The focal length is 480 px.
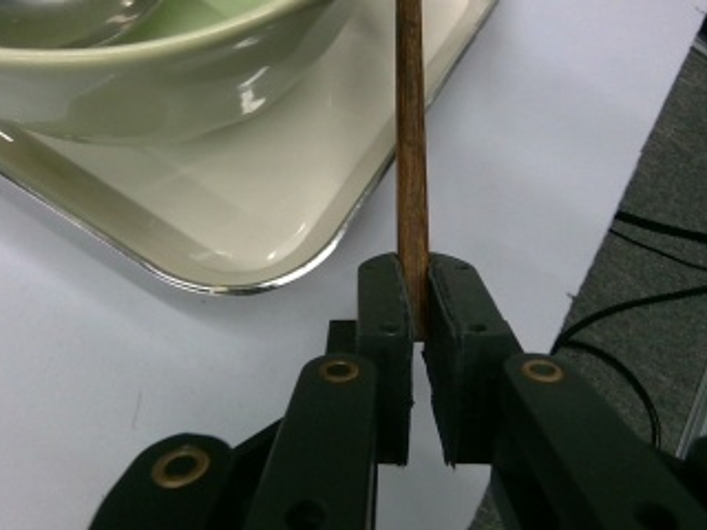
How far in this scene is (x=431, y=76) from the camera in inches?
5.66

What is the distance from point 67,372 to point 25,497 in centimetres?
2.8

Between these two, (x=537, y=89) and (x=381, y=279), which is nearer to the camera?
(x=381, y=279)

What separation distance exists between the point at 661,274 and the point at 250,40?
3.171 feet

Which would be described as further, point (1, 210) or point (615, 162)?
point (615, 162)

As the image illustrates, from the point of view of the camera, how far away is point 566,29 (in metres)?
0.159

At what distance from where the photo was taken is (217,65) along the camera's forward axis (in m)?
0.074

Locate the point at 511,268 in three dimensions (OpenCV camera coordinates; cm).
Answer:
(4.6, 0.1, 13.6)

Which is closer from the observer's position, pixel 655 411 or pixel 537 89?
pixel 537 89

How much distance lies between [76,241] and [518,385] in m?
0.111

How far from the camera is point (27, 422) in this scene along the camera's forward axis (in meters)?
0.112

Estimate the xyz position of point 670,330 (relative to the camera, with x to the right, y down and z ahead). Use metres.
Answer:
(0.563, 0.116, 0.825)

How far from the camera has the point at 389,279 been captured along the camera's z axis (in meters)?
0.092

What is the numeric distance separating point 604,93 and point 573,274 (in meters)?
0.064

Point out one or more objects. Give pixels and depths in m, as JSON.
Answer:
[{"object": "small metal dish", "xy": [270, 208], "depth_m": 0.130}]

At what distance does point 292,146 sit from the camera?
13.4 cm

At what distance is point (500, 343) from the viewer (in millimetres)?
74

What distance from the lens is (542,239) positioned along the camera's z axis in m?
0.140
